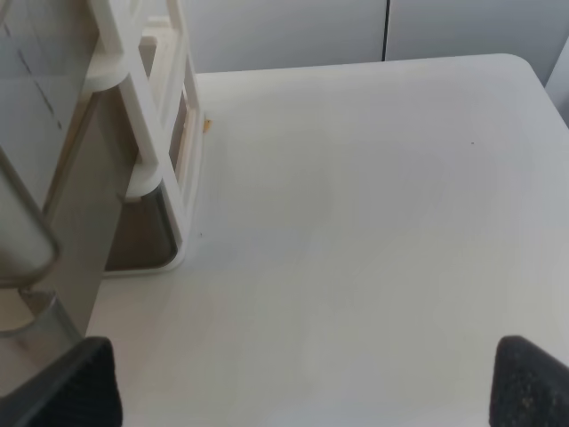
Q1. Find the depth of pixel [349, 219]. [mm] Roughly is fine.
A1. Roughly 481 mm.

Q2. Depth reading at pixel [542, 244]? [mm] Roughly is fine.
A2. Roughly 459 mm.

Q3. So how far is pixel [506, 282] from pixel [359, 240]? [mm] Roughly is fine.
A3. Roughly 120 mm.

